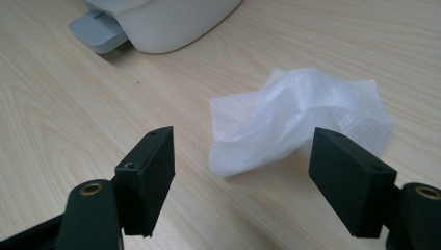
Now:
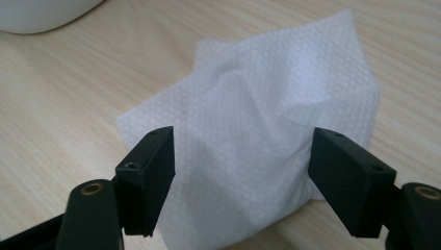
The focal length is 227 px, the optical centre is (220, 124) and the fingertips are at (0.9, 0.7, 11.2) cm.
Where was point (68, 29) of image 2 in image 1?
[181, 50]
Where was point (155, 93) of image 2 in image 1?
[240, 83]
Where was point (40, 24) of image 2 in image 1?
[165, 47]
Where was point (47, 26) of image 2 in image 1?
[170, 48]
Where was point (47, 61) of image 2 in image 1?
[169, 68]
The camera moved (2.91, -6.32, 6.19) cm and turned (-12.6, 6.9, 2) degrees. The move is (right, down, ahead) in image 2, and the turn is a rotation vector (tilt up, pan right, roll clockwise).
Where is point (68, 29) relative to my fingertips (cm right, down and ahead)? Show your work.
In image 1: (181, 50)
Lens distortion: small
Corrected for the turn = (181, 50) rotated by (12.6, -6.9, -2) degrees = (142, -12)
Parallax in x = 142 - 68 = 74 px
Pixels from centre = 142 - 220 = -78 px
Depth = (focal length * move right - pixels from centre * move ahead) / parallax = (227 * 2.91 - (-78) * 6.19) / 74 = (660.57 - (-482.82)) / 74 = 1143.39 / 74 = 15.5 cm
Right of the camera = (x - centre x) * depth / focal length = (68 - 220) * 15.5 / 227 = -10.4 cm
Down from the camera = (y - centre y) * depth / focal length = (29 - 124) * 15.5 / 227 = -6.5 cm
Offset = (right, down, depth) - fingertips = (-10.4, -6.5, 15.5) - (0.9, 0.7, 11.2) = (-11.3, -7.2, 4.3) cm
Would closing now pinch that exact spot? no
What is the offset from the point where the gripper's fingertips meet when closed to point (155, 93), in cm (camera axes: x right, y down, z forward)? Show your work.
In image 1: (240, 83)
Lens distortion: small
Corrected for the turn = (240, 83) rotated by (12.6, -6.9, -2) degrees = (210, 28)
Parallax in y = 28 - 93 = -65 px
Pixels from centre = 28 - 124 = -96 px
Depth = (focal length * move down - pixels from centre * move ahead) / parallax = (227 * (-6.32) - (-96) * 6.19) / (-65) = (-1434.64 - (-594.24)) / (-65) = -840.4 / (-65) = 12.9 cm
Right of the camera = (x - centre x) * depth / focal length = (155 - 220) * 12.9 / 227 = -3.7 cm
Down from the camera = (y - centre y) * depth / focal length = (93 - 124) * 12.9 / 227 = -1.8 cm
Offset = (right, down, depth) - fingertips = (-3.7, -1.8, 12.9) - (0.9, 0.7, 11.2) = (-4.6, -2.5, 1.7) cm
Would closing now pinch that exact spot? no
